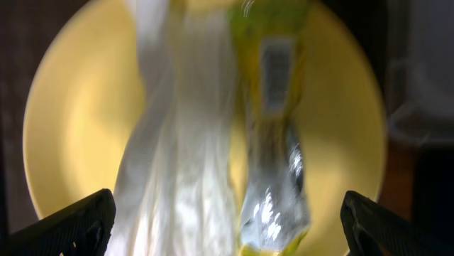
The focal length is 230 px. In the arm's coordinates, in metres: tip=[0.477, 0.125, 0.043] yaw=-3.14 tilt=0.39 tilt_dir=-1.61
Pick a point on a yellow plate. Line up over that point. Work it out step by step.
Yellow plate: pixel (86, 102)
Where the gripper would land: (224, 183)
Error right in the picture: about -0.077 m
Error up in the picture: about 0.046 m
Picture right, in the arm's axes = (cos(yaw), sin(yaw)) = (cos(-3.14), sin(-3.14)) = (-1.000, -0.002)
Picture up, in the arm's axes = (-sin(yaw), cos(yaw)) = (0.002, -1.000)
Move = error right * picture right + error up * picture up = -0.077 * (-1.000, -0.002) + 0.046 * (0.002, -1.000) = (0.077, -0.046) m
New position = tip + move = (0.477, 0.125) + (0.077, -0.046) = (0.554, 0.079) m
Length of the move = sqrt(0.077^2 + (-0.046)^2) = 0.090 m
Lined up before moving (within 0.02 m)? 0.090 >= 0.02, so no
